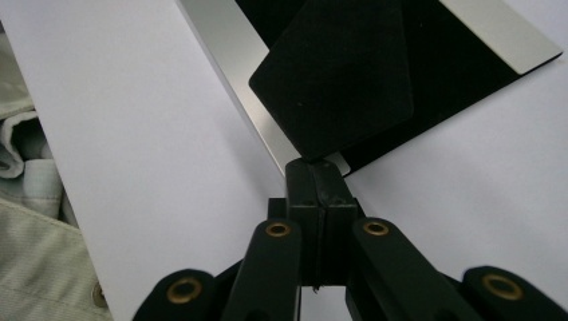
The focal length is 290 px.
whats closer to the camera the spot at [281, 165] or the spot at [73, 96]
The spot at [281, 165].

whats closer to the camera the spot at [109, 211] or the spot at [78, 16]
The spot at [109, 211].

How much distance lies between the spot at [457, 50] and the spot at [432, 70], point to point?
Approx. 2.0 cm.

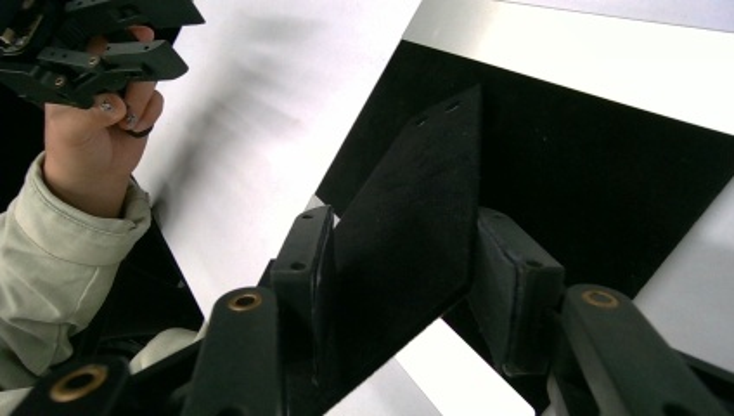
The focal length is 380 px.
whats closer to the camera the spot at [66, 162] or the spot at [321, 363]
The spot at [321, 363].

whats closer to the camera the spot at [411, 250] or the spot at [679, 35]
The spot at [411, 250].

How much distance lies between the spot at [625, 269] and the spot at [321, 363], point to point?
Approx. 10.3 cm.

